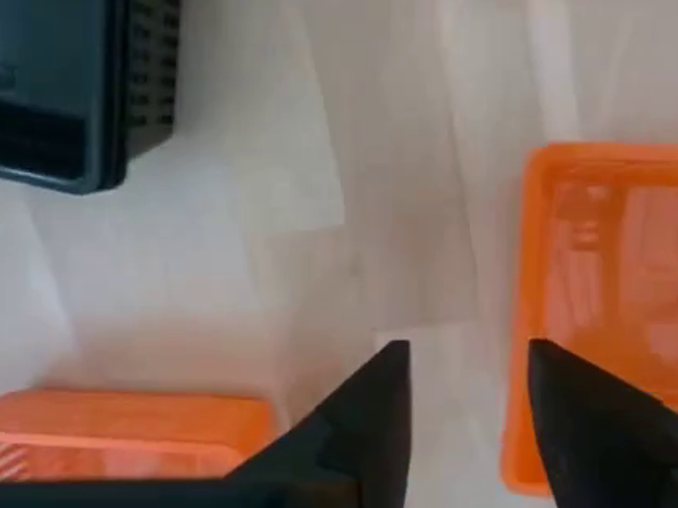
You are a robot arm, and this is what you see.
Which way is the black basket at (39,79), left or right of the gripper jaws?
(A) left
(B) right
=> A
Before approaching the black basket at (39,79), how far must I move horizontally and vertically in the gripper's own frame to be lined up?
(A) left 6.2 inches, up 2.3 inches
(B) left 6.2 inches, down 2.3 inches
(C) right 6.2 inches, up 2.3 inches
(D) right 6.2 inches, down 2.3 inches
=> A
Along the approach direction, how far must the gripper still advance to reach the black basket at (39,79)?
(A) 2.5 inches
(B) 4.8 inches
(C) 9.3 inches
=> B
